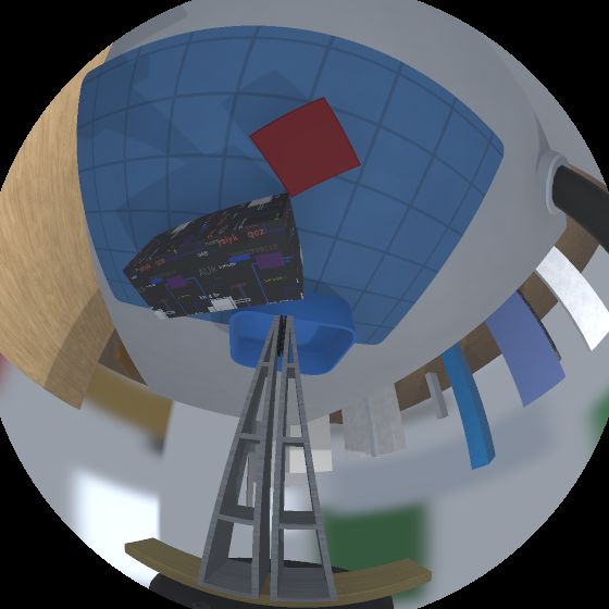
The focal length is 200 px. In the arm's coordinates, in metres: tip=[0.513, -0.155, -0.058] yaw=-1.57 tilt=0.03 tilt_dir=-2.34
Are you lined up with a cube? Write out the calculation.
Cube: pixel (306, 147)
Spot straight below the gripper: (287, 274)
Offset right in the picture: about 0.011 m
Offset up in the picture: about 0.079 m
Picture right, in the arm's axes = (cos(yaw), sin(yaw)) = (cos(-1.57), sin(-1.57)) = (0.001, -1.000)
Picture up, in the arm's axes = (-sin(yaw), cos(yaw)) = (1.000, 0.001)
Move = offset right * picture right + offset up * picture up = 0.011 * (0.001, -1.000) + 0.079 * (1.000, 0.001) = (0.079, -0.011) m
Target = tip + move = (0.513, -0.155) + (0.079, -0.011) = (0.592, -0.166) m
Length of the move = sqrt(0.079^2 + (-0.011)^2) = 0.080 m
Lined up (within 0.02 m)? 0.080 >= 0.02, so no
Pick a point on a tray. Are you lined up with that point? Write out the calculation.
Tray: pixel (310, 338)
Spot straight below the gripper: (287, 274)
Offset right in the picture: about 0.023 m
Offset up in the picture: about -0.156 m
Picture right, in the arm's axes = (cos(yaw), sin(yaw)) = (cos(-1.57), sin(-1.57)) = (0.001, -1.000)
Picture up, in the arm's axes = (-sin(yaw), cos(yaw)) = (1.000, 0.001)
Move = offset right * picture right + offset up * picture up = 0.023 * (0.001, -1.000) + (-0.156) * (1.000, 0.001) = (-0.156, -0.023) m
Target = tip + move = (0.513, -0.155) + (-0.156, -0.023) = (0.357, -0.178) m
Length of the move = sqrt((-0.156)^2 + (-0.023)^2) = 0.158 m
Lined up (within 0.02 m)? 0.158 >= 0.02, so no
